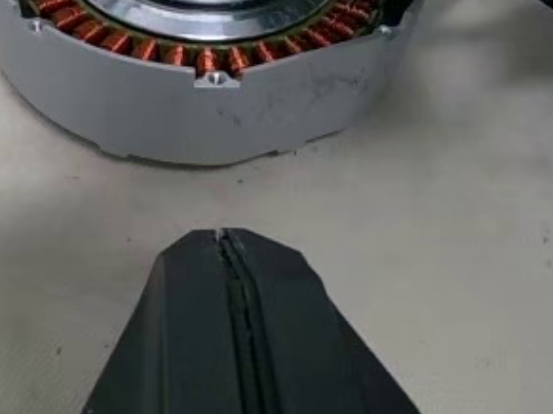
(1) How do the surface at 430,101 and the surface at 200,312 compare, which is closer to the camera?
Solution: The surface at 200,312.
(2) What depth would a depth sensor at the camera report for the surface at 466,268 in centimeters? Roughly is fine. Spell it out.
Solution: Fifteen centimetres.
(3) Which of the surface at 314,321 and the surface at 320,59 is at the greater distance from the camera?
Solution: The surface at 320,59.
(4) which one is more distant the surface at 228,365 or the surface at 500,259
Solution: The surface at 500,259.
